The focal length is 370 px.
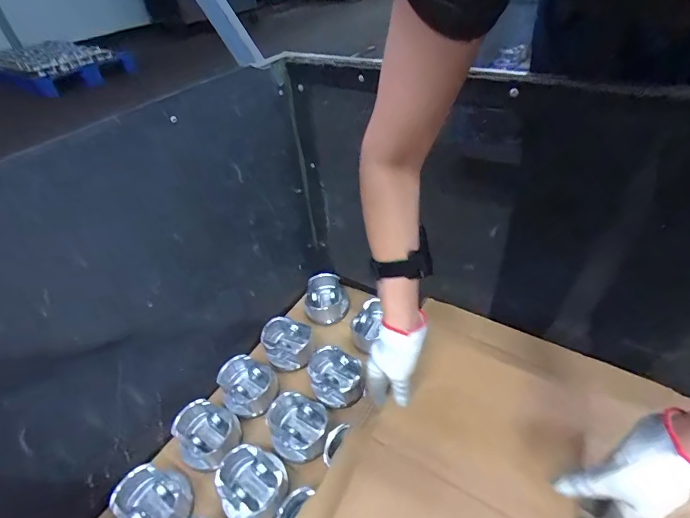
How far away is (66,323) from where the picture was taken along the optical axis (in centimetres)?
46.1

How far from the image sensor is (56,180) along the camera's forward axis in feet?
1.274

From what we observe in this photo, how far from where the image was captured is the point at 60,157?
0.373 meters

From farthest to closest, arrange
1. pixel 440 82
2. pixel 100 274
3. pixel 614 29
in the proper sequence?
pixel 100 274 → pixel 614 29 → pixel 440 82

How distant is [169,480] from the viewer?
54.0 centimetres

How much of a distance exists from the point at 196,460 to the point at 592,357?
63.7cm

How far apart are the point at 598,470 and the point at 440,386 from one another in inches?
7.94

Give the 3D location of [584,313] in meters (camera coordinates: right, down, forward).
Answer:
(0.385, 0.087, 0.595)

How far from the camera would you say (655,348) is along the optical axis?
0.557 metres

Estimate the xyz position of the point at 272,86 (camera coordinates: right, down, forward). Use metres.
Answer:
(-0.111, -0.262, 0.563)

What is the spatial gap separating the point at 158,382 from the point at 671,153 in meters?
0.855

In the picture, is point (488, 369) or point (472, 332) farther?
point (472, 332)

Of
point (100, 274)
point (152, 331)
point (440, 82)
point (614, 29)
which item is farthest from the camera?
point (152, 331)

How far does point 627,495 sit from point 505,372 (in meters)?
0.210

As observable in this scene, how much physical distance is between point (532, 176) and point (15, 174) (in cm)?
70.0

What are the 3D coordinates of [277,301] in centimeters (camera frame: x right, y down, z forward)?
(-14.3, 9.0, 79.3)

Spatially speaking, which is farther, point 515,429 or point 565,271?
point 565,271

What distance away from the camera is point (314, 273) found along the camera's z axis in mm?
822

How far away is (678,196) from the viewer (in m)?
0.511

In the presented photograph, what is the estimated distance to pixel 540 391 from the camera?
20.57 inches

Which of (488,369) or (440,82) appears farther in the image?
(488,369)

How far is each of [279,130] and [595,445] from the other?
0.676 meters

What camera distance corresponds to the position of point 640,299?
0.557 meters
